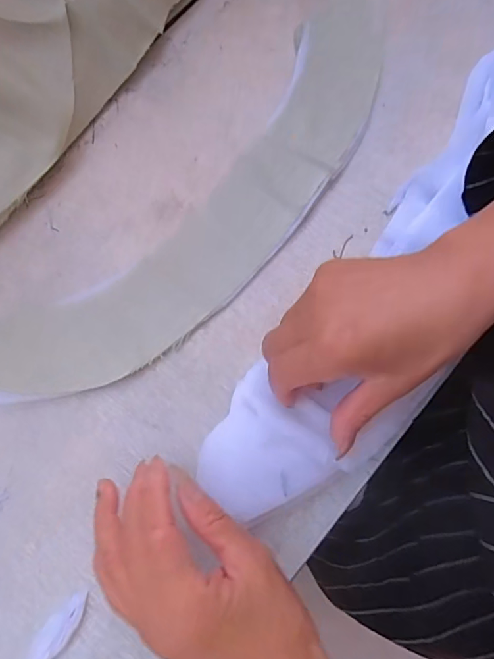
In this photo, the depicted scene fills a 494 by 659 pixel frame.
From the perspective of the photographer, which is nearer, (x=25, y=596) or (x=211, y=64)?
(x=25, y=596)

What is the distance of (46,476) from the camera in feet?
0.943

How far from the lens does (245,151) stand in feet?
1.156

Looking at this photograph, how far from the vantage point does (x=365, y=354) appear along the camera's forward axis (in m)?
0.230

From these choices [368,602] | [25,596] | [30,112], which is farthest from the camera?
[368,602]

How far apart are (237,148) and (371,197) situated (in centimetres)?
10.8

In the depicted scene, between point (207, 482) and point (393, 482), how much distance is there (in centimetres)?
16.2

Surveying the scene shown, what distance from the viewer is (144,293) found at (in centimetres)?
31.9

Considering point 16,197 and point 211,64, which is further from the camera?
point 211,64

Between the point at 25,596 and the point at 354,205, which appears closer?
the point at 25,596

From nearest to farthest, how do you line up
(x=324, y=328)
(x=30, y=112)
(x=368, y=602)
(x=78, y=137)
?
(x=324, y=328) → (x=30, y=112) → (x=78, y=137) → (x=368, y=602)

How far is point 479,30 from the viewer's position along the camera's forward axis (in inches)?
15.73

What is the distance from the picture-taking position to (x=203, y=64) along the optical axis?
1.220 feet

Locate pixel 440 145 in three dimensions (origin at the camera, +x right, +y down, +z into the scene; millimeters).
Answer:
(147, -142, 382)

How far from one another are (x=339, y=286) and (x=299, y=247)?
0.109m

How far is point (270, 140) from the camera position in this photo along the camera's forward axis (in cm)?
35.3

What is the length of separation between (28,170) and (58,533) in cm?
25.1

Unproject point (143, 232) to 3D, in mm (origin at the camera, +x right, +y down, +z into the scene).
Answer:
(-78, -72, 335)

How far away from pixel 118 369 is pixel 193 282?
0.082 meters

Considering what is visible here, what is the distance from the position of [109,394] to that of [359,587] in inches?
10.72

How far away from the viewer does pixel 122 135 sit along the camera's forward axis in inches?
13.79

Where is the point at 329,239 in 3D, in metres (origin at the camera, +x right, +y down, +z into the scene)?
(0.058, -0.066, 0.352)

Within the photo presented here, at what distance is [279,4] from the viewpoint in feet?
1.289
